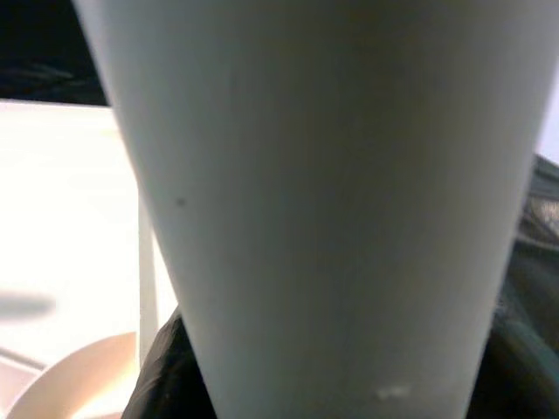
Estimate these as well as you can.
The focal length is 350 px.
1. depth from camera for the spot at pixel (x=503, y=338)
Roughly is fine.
6 centimeters
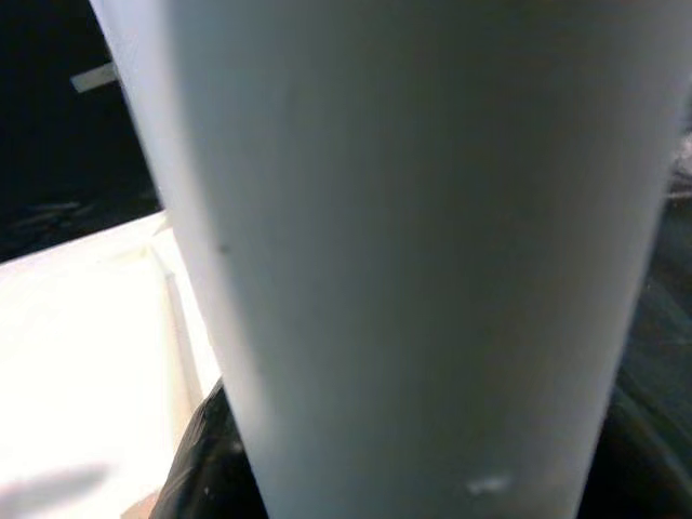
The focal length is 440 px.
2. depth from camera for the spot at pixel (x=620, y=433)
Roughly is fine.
6 centimeters
